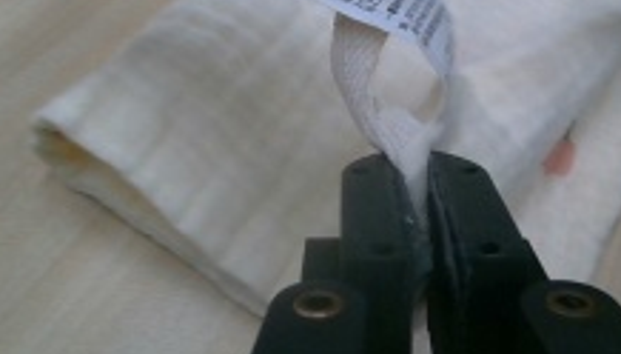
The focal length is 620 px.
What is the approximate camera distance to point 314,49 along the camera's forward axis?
17.8cm

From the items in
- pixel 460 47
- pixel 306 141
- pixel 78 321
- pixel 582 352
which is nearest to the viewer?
pixel 582 352

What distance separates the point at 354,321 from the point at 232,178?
9.0 centimetres

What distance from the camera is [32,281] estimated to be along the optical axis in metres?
0.136

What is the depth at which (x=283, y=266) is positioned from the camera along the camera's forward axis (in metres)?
0.144

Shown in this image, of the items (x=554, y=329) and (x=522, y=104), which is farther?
(x=522, y=104)

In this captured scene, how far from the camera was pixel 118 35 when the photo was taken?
6.91 inches

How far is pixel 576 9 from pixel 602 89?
0.030m

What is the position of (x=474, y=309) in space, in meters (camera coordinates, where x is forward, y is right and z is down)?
(0.075, 0.020, 0.016)

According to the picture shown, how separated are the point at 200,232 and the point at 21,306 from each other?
0.130 feet

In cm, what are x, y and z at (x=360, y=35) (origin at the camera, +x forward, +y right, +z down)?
(11.6, 1.0, -2.7)

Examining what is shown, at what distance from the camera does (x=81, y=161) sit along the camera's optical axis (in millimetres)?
151

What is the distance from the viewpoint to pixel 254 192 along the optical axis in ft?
0.501

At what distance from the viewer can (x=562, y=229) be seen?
0.160 metres

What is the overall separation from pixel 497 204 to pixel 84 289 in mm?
92

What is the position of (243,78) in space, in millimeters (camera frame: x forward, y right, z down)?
(167, -18, -26)

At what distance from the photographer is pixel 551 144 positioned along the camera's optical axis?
17.0 cm

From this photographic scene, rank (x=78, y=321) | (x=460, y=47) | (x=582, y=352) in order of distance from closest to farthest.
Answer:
(x=582, y=352)
(x=78, y=321)
(x=460, y=47)

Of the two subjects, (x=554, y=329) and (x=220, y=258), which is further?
(x=220, y=258)

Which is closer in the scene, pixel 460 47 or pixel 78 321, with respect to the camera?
pixel 78 321

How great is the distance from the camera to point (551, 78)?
174 millimetres
